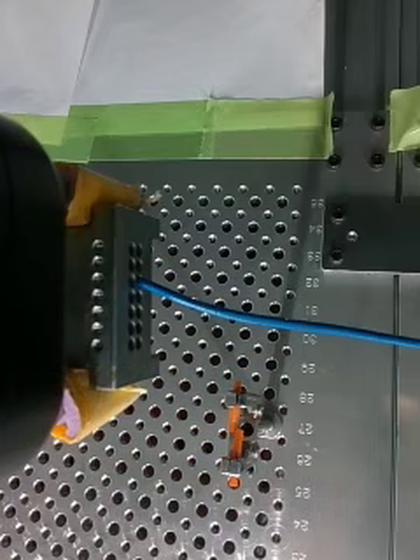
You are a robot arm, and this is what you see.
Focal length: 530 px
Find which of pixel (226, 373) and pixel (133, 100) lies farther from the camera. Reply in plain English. Of pixel (226, 373) and pixel (133, 100), the more distant from the viewpoint is pixel (133, 100).
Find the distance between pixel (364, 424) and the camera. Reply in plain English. The depth of pixel (364, 424) is 13.6 inches.
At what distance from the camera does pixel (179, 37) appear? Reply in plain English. Pixel (179, 37) sits 17.5 inches from the camera.
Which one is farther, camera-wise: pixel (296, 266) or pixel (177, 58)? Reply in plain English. From the camera's viewpoint, the farther of pixel (296, 266) and pixel (177, 58) is pixel (177, 58).
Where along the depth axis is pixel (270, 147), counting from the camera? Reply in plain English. In camera coordinates, pixel (270, 147) has a depth of 15.9 inches.
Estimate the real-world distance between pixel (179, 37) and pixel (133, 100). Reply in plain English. The 3D distance between pixel (179, 37) and pixel (133, 100) comes to 2.6 inches.
